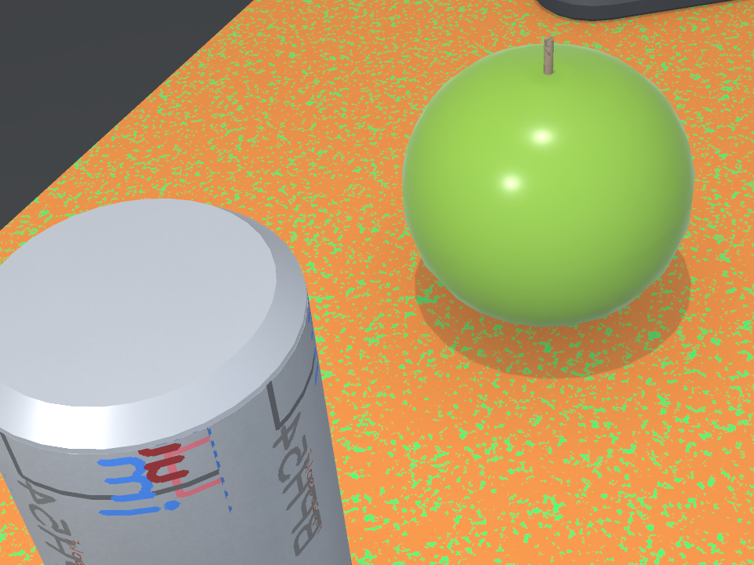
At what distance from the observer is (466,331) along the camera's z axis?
35.2 centimetres

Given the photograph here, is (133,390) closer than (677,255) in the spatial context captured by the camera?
Yes

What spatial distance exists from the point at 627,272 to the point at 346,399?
0.087 meters

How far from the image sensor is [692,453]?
0.312 meters

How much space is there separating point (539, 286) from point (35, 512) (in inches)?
6.57

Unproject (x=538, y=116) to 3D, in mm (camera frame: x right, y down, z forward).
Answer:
(42, -43, 303)

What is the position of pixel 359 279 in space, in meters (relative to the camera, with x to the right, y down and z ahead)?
(-0.006, -0.001, 0.372)

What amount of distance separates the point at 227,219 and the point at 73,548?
0.056 m

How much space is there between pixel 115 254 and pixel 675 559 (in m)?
0.172

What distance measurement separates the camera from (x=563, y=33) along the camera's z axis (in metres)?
0.471

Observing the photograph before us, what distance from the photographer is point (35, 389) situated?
0.161m

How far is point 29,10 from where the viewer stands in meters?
2.058

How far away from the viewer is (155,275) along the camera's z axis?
17.7cm

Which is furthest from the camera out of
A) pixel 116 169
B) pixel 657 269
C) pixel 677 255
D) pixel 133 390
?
pixel 116 169

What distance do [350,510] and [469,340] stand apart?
6.9 centimetres

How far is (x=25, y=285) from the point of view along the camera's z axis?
178mm

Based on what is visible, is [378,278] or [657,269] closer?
[657,269]

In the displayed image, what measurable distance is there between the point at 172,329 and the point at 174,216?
2.6 centimetres

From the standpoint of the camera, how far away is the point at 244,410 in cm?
16.4

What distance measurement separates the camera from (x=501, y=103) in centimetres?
30.8

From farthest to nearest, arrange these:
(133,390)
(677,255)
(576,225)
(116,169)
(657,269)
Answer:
(116,169) → (677,255) → (657,269) → (576,225) → (133,390)

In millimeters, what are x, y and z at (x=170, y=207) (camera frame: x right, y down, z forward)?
(-33, -12, 189)
